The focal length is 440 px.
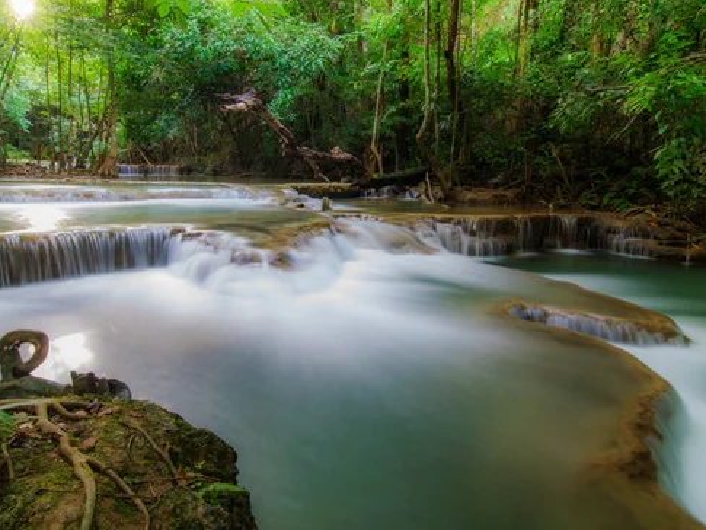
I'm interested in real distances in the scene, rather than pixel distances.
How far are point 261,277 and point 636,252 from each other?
22.5 feet

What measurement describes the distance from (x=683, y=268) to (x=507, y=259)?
262 centimetres

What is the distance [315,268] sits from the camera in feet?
17.9

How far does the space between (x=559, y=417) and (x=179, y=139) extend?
23.0 meters

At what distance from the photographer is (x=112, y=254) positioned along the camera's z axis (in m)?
5.32

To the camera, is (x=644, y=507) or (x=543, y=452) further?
(x=543, y=452)

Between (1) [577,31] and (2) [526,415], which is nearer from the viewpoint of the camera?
(2) [526,415]

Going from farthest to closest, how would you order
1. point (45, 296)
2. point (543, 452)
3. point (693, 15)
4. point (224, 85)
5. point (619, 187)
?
point (224, 85) > point (619, 187) > point (693, 15) > point (45, 296) > point (543, 452)

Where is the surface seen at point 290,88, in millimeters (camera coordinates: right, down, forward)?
(-1920, -5389, 13301)

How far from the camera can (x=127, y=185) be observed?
429 inches

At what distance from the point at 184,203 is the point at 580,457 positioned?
28.2 ft

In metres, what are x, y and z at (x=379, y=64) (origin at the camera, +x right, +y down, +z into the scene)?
(0.64, -4.98, 10.92)

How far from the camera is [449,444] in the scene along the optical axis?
2.42m

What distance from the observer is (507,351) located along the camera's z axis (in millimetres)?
3444

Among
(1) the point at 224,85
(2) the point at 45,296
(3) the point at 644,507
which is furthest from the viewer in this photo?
(1) the point at 224,85

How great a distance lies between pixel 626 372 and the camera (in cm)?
293

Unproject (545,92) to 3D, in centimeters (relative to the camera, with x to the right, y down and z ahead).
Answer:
(427, -385, 991)

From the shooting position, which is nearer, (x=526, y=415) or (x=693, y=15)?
(x=526, y=415)

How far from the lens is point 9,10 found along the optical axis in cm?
1142

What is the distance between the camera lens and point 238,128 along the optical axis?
18663mm

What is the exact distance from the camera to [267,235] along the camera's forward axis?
573cm

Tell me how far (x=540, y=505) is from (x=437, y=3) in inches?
412

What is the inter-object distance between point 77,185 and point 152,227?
5.75 m
